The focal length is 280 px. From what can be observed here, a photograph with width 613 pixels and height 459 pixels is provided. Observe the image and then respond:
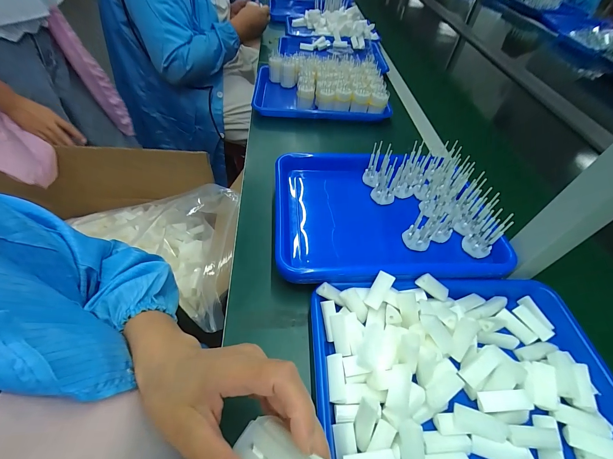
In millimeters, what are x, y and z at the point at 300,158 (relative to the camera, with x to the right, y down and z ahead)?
(-11, -127, 501)

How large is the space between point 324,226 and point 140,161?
1.674ft

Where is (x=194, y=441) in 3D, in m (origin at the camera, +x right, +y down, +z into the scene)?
(-0.067, 0.127, 0.167)

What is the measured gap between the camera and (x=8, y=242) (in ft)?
0.670

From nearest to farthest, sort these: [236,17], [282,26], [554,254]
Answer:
[554,254]
[236,17]
[282,26]

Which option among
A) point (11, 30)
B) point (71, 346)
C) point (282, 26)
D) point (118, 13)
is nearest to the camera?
point (71, 346)

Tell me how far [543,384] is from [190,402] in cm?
36.0

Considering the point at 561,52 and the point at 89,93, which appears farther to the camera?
the point at 561,52

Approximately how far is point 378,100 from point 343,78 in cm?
10.6

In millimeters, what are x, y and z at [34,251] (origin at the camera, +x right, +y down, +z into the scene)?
(-216, 17, 221)

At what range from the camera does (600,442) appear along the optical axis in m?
0.273

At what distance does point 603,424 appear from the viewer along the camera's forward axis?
0.279 meters

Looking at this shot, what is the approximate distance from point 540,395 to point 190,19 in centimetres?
120.3

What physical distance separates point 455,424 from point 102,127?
3.625 ft

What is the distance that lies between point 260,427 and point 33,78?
3.036ft

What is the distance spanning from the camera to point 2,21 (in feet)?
1.882

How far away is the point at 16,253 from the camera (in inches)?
8.20

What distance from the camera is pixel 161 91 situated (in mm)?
981

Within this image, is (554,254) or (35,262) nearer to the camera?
(35,262)

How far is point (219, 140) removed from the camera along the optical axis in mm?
1090

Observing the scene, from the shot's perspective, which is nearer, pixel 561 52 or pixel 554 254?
pixel 554 254

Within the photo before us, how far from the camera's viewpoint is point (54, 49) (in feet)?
2.386

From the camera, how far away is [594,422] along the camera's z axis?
28.2 cm
